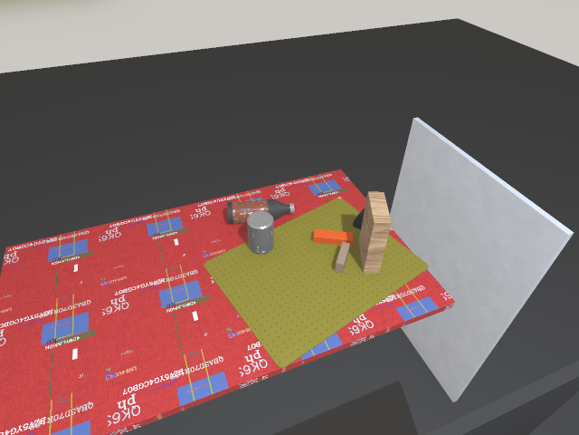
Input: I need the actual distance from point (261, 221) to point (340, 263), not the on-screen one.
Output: 0.244 m
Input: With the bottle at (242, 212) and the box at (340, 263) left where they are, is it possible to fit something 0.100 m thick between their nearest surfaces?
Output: yes
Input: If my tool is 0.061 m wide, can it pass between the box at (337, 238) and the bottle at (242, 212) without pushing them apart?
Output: yes
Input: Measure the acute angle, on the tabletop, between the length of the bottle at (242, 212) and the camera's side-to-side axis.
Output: 7 deg
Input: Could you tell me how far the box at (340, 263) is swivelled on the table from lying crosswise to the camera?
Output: 72 deg
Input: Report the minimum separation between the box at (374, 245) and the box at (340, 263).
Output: 0.035 m
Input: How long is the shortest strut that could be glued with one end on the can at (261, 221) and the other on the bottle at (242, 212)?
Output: 0.055 m
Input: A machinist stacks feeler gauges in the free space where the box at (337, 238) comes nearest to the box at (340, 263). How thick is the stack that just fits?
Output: 0.023 m
